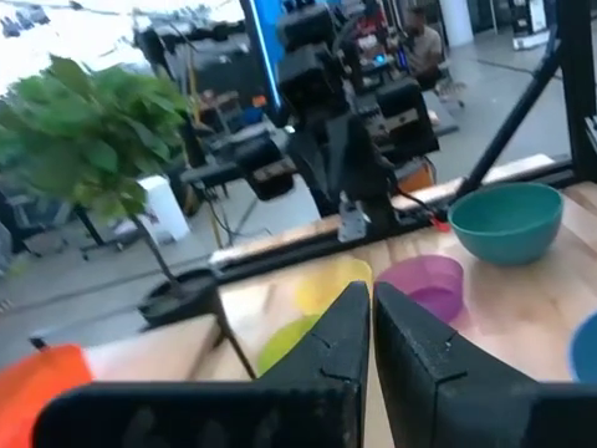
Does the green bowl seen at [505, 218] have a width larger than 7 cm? Yes.
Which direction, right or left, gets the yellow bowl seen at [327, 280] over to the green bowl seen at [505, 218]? Right.
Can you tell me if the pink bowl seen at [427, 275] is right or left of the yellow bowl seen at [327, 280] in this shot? Right.
